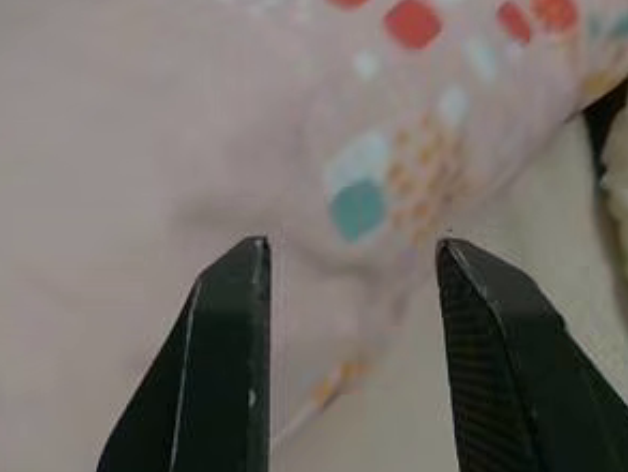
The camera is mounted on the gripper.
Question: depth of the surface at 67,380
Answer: ~25.6 centimeters

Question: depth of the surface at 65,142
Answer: ~29.2 centimeters

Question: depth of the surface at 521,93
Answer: ~42.9 centimeters

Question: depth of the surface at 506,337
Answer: ~8.7 centimeters

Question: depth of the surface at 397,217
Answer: ~36.4 centimeters

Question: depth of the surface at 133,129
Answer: ~30.4 centimeters

